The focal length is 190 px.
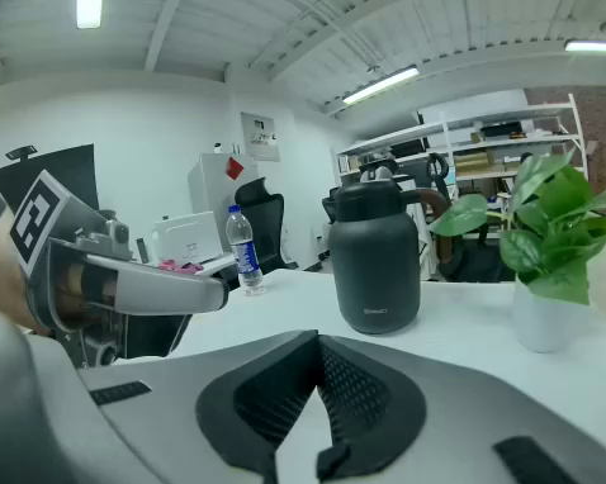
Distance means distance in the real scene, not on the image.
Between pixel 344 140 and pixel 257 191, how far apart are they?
3502 mm

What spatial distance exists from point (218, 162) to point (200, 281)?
65.42 inches

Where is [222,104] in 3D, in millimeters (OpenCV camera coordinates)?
(-1017, -1659, 1959)

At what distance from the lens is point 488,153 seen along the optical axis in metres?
1.80

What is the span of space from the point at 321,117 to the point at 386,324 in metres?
4.12

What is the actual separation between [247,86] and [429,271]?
291.4cm

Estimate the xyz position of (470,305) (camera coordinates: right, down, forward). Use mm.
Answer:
(273, 109, 239)

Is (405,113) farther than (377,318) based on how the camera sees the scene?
Yes

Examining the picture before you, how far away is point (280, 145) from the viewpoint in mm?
2447

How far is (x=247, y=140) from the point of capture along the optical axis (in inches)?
81.86

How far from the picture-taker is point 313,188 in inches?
121.55

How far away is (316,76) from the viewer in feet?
8.12

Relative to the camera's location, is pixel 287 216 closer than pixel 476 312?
No

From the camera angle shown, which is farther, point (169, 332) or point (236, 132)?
point (236, 132)

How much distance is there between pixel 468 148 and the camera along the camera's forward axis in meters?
1.98

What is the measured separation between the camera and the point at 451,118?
2047 millimetres

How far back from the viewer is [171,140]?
1.63m

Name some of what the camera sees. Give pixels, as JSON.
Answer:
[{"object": "small white pot", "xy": [543, 323]}]
